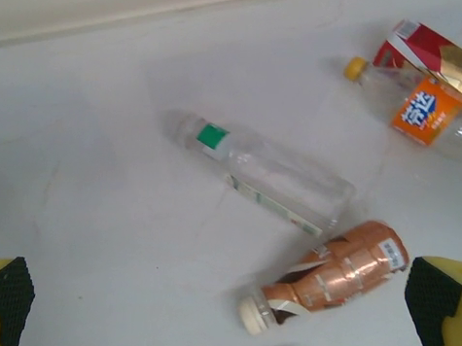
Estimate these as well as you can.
L/R offset from the jaws to the green-capped bottle seen at column 262, row 179: Right 2.0 inches.
remaining gripper advance to the green-capped bottle seen at column 262, row 179: 10.3 inches.
